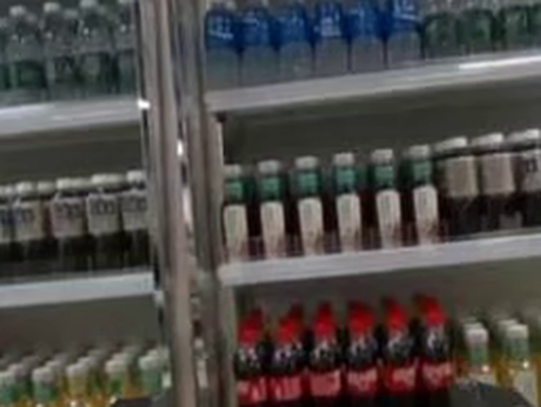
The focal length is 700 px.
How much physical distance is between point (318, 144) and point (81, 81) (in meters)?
0.549

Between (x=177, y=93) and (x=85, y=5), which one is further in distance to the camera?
(x=85, y=5)

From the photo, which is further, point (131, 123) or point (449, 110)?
point (449, 110)

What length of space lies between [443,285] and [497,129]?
39.6cm

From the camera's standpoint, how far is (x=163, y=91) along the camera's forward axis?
1.231 meters

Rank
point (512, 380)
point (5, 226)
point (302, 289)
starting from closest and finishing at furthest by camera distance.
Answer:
point (512, 380) → point (5, 226) → point (302, 289)

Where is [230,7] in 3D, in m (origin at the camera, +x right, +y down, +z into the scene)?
(-0.077, -0.387, 1.422)

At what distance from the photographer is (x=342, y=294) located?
158.8 centimetres

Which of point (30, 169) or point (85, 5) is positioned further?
point (30, 169)

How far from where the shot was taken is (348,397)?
50.67 inches

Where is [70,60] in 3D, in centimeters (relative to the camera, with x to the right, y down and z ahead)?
(-39.7, -28.3, 142.8)

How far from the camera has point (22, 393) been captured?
1358 millimetres

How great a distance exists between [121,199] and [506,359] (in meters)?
0.790

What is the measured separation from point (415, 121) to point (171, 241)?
0.702 metres

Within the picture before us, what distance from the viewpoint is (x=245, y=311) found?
160.3 centimetres

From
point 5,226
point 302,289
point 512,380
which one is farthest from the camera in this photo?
point 302,289

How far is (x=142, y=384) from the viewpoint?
134.6 cm

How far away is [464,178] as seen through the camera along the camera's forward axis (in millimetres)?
1313

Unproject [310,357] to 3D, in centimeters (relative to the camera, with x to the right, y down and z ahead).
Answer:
(7.7, 29.0, 130.1)

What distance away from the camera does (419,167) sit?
4.347 feet

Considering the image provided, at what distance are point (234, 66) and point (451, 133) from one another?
1.848ft

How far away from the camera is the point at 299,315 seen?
1.498 metres

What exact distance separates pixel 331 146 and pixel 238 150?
218mm
